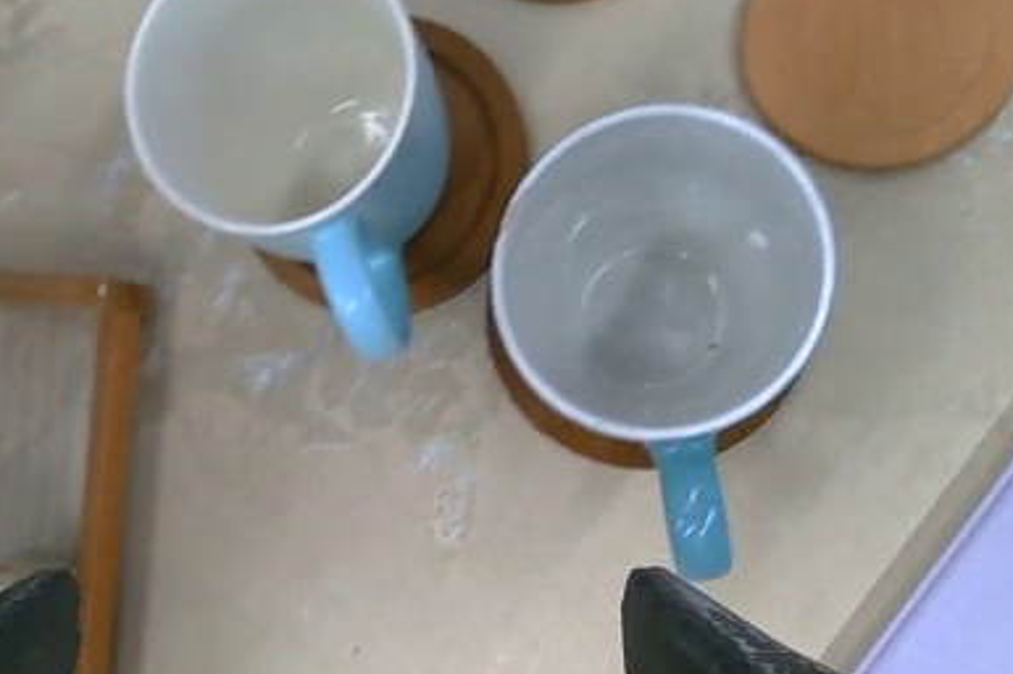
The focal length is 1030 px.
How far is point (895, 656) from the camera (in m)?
0.336
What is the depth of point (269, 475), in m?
0.386
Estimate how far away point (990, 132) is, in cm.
33.6
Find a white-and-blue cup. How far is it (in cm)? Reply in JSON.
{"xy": [664, 264], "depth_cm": 34.3}
